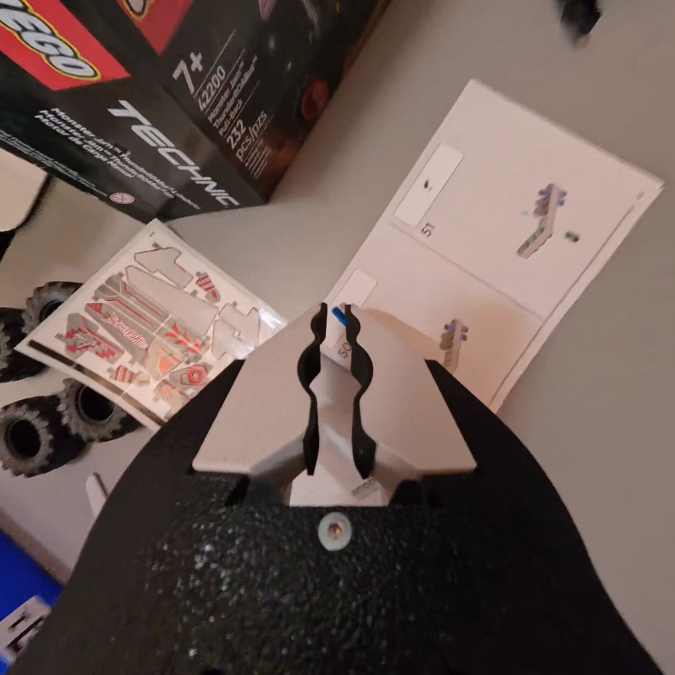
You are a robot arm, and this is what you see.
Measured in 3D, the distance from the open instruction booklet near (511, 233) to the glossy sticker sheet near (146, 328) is 24.2 cm.
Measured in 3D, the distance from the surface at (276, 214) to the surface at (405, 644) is 20.5 cm.
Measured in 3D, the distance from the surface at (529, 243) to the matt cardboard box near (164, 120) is 19.7 cm.
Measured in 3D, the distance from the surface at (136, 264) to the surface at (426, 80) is 22.1 cm.
